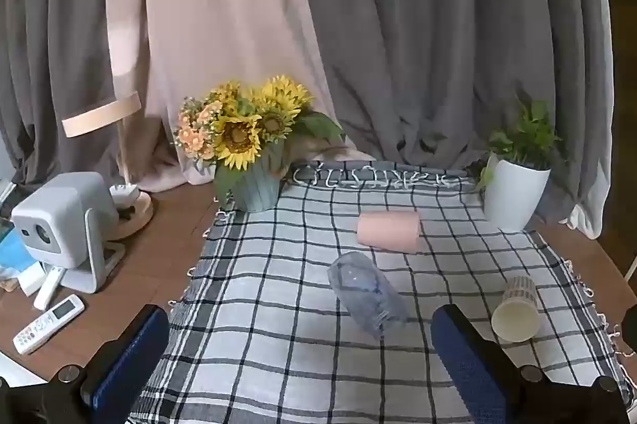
the depth at the remote? A rough figure will do.
The camera is separated from the remote by 0.39 meters.
Is it the pink cup near (389, 231) or the white paper cup near (517, 309) that's farther from the camera?
Between the pink cup near (389, 231) and the white paper cup near (517, 309), the greater distance from the camera belongs to the pink cup.
Out of the sunflower vase and the checked cloth, which one is the farther away?
When the sunflower vase and the checked cloth are compared by camera distance, the farther is the sunflower vase.
Set the gripper width for the pink cup near (389, 231): how wide is it? A rough figure will do.
The pink cup near (389, 231) has a width of 0.07 meters.
Which has the lower depth value, the white plant pot or the projector?
Comparing the white plant pot with the projector, the nearer to the camera is the projector.
